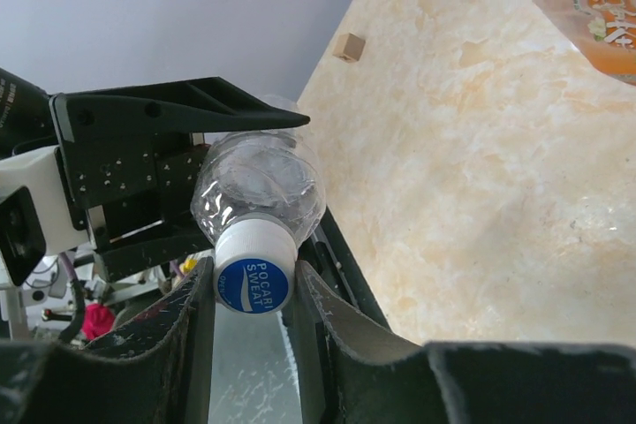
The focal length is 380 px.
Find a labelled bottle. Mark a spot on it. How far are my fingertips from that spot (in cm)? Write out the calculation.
Where the fingertips would meet: at (257, 267), depth ≈ 14.9 cm
Labelled bottle: at (258, 200), depth ≈ 15.7 cm
Forward = object depth − fingertip depth = 15.7 − 14.9 = 0.8 cm
Right of the fingertips ≈ 0.0 cm
Down from the fingertips ≈ -2.6 cm
Straight-line distance = √(forward² + right² + down²) = √(0.8² + 0.0² + (-2.6)²) = 2.7 cm
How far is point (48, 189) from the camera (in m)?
0.20
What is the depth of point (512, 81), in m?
0.33
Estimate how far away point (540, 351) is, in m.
0.03
